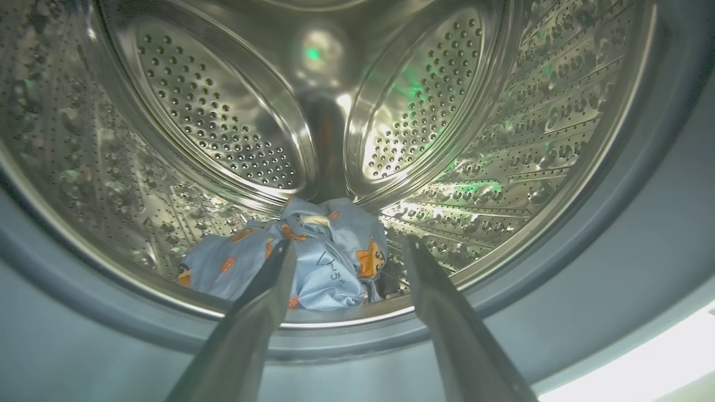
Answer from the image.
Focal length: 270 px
So how far away from us is the point at (343, 291) in this picture? Measure in m. Tell me briefly. -> Somewhere near 0.257 m.
What is the distance between the point at (360, 257) and the point at (379, 326), measured point to point? Measure in m. Tell me briefly. -> 0.077 m
Given 0.2 m, is the point at (359, 224) nearer the camera than that? (yes/no) -> No.
Estimate the camera's range to the point at (371, 337). Measure in m. Answer in a sentence. -> The point at (371, 337) sits about 0.227 m away.
How far from the camera would you say the point at (379, 326) is? Measure in m. Answer in a sentence. -> Its depth is about 0.234 m.
How far apart, point to point, are the point at (343, 291) and the point at (371, 337)? Measure in m. Tell me briefly. -> Straight line: 0.048 m.
What is the depth value of the point at (360, 257)? Measure in m. Tell me briefly. -> 0.294 m from the camera.
